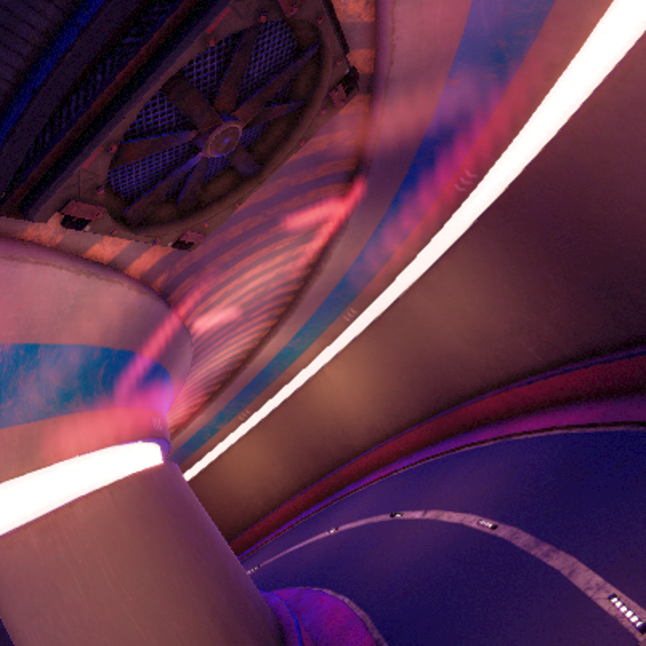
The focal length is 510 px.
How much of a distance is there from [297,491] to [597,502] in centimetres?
3133

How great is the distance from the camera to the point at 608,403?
19.4 meters

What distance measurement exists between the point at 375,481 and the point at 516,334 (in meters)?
16.0

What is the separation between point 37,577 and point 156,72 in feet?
26.9

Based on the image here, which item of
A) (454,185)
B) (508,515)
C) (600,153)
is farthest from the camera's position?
(454,185)

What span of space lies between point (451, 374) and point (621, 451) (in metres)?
12.7

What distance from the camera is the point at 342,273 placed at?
2726 cm

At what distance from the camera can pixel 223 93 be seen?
8.47m

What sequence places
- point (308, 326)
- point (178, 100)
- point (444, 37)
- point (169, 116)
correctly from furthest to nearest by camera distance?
point (308, 326)
point (444, 37)
point (169, 116)
point (178, 100)

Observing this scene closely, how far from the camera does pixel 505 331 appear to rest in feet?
76.7

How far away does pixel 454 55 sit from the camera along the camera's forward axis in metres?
11.9

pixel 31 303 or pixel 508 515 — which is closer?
pixel 31 303

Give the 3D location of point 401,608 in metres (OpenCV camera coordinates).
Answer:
(2.21, 8.47, 16.81)

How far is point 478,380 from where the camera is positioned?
2724 centimetres

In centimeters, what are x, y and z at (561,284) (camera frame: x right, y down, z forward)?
(806, -145, 1880)

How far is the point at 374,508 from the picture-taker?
95.6 feet

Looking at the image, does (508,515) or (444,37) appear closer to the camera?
(444,37)

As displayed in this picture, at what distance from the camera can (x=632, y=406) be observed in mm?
17815

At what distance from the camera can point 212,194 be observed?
11.5 meters

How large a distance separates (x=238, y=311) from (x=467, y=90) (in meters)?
15.8

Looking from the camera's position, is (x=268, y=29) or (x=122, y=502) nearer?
(x=268, y=29)

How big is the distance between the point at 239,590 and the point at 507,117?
15.1 m

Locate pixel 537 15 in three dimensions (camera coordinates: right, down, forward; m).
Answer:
(4.31, -6.29, 10.49)
